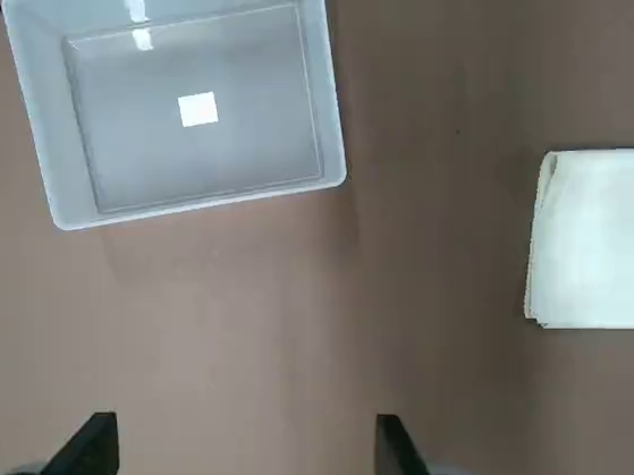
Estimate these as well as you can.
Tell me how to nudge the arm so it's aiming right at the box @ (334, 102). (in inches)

2.6 inches right and 7.6 inches up to line up with the box.

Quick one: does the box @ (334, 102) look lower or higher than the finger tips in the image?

In the image, the box @ (334, 102) appears higher than the finger tips.

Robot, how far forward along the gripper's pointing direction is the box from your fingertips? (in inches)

Approx. 12.9 inches.

